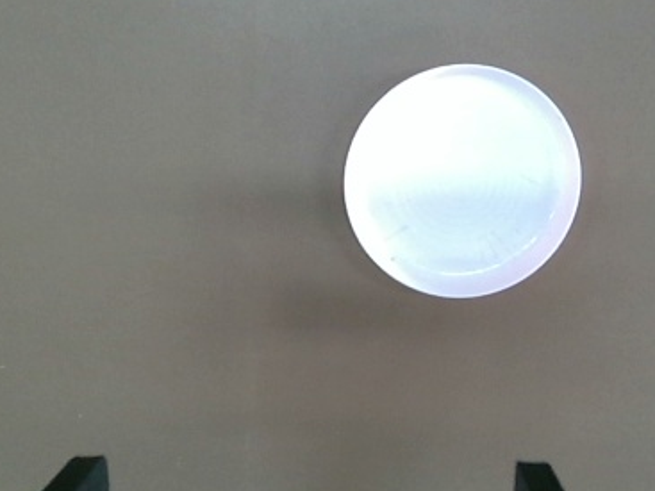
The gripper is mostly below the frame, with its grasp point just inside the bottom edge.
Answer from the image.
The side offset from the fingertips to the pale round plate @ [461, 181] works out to 9 cm to the right.
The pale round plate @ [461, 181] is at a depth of 56 cm.
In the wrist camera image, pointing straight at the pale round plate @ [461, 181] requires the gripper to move up.
